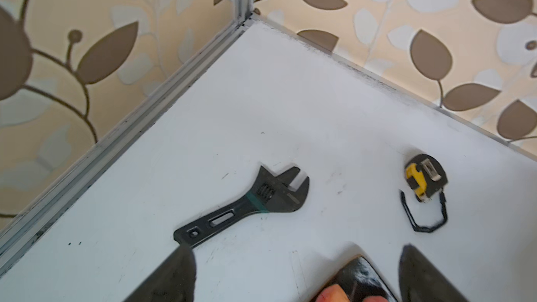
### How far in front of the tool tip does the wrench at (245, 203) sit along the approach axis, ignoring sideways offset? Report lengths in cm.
Looks like 21.6 cm.

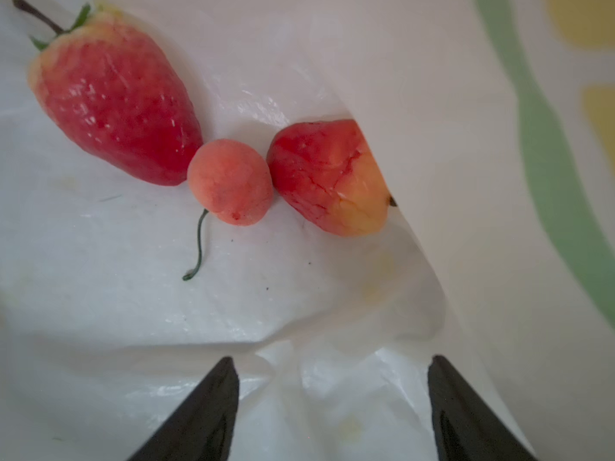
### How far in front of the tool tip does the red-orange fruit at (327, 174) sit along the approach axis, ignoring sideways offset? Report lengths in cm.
Looks like 7.3 cm.

